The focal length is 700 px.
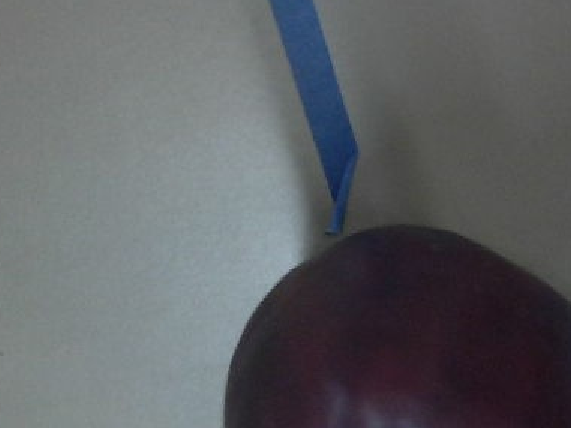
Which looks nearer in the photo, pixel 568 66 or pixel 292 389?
pixel 292 389

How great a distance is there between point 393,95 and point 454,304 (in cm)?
5.8

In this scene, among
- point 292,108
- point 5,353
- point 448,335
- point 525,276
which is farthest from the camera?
point 5,353

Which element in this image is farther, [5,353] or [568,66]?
[5,353]

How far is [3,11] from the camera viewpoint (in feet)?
0.595

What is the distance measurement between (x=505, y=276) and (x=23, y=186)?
0.424ft

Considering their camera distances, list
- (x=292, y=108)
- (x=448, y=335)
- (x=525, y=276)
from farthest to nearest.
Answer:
(x=292, y=108), (x=525, y=276), (x=448, y=335)

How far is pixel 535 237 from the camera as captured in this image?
0.547 ft

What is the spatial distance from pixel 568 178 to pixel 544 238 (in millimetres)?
16

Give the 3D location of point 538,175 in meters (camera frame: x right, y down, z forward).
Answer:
(0.061, -0.009, 0.162)

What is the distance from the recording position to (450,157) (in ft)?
0.544

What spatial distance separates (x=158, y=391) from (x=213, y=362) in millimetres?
20

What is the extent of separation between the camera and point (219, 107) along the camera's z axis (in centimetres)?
17.6

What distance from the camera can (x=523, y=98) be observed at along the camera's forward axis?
0.516 feet

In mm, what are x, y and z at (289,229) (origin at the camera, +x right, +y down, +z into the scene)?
(1, 4, 182)

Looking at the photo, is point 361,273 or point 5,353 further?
point 5,353

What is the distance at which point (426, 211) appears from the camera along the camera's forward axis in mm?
171

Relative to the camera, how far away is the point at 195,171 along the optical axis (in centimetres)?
18.3

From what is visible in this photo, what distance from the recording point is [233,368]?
0.487ft

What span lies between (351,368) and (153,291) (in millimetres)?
88

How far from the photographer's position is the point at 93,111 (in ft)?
0.605

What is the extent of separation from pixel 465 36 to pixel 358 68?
0.085 ft

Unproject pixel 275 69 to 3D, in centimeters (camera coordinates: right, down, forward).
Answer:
(-0.2, -3.5, 17.0)
